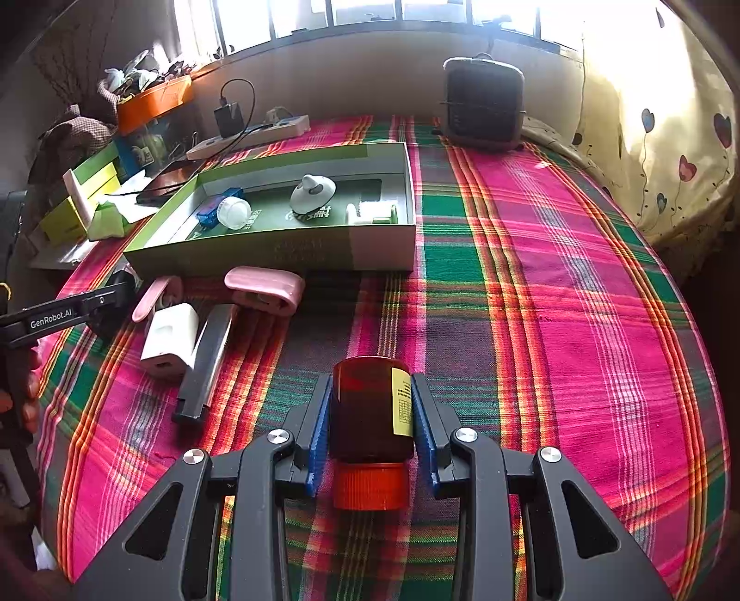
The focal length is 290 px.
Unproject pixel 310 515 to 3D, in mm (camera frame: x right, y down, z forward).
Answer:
(-24, 84, 93)

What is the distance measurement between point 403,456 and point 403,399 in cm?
2.1

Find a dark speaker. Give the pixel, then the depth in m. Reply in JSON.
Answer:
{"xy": [484, 111], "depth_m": 0.282}

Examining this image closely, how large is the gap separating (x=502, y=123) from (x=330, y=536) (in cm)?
43.5

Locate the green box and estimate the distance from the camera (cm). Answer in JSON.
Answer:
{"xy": [278, 250], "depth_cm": 16.7}

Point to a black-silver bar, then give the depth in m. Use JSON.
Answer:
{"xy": [206, 365], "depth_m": 0.131}

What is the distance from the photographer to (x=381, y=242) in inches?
6.28

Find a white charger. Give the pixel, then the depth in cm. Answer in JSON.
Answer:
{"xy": [169, 335], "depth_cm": 13.3}

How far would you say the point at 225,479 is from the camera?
0.06 m

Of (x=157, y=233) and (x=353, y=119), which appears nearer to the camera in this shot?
(x=157, y=233)

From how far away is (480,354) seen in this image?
0.14m

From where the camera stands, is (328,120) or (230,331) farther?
(328,120)

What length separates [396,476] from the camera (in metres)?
0.09

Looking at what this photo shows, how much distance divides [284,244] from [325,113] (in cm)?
51.5

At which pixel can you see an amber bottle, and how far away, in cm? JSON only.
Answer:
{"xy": [370, 412], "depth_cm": 9.3}

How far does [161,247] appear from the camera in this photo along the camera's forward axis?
0.547 feet

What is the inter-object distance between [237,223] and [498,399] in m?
0.23

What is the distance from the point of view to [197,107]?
0.50 meters

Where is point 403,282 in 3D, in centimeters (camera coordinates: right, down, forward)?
(2.1, -1.6, 16.9)

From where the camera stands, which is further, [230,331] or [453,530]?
[230,331]

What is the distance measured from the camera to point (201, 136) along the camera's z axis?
1.853 ft

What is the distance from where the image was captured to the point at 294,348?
0.481ft
